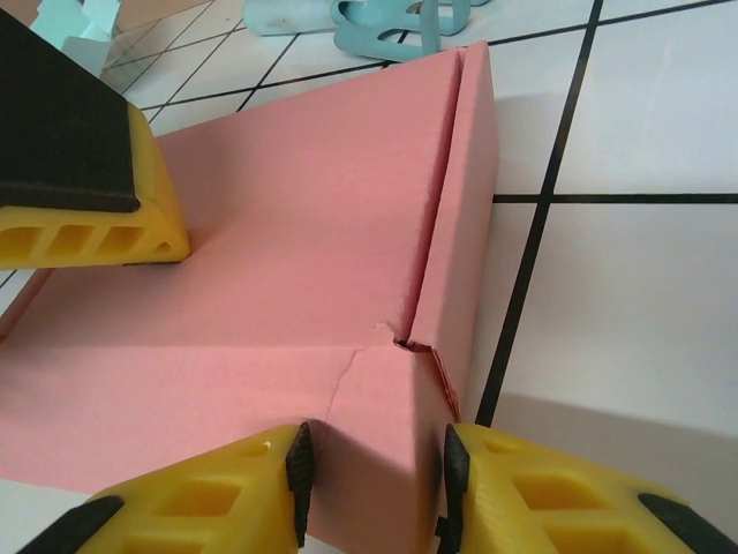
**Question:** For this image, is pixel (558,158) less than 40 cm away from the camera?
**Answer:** Yep.

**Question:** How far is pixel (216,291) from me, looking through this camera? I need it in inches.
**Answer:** 4.7 in.

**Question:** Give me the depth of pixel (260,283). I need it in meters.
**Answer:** 0.115 m.

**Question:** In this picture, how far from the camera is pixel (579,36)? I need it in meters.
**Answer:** 0.188 m.

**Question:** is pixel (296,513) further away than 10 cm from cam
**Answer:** Nope.

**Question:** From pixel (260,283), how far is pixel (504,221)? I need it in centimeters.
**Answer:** 8.0 cm.

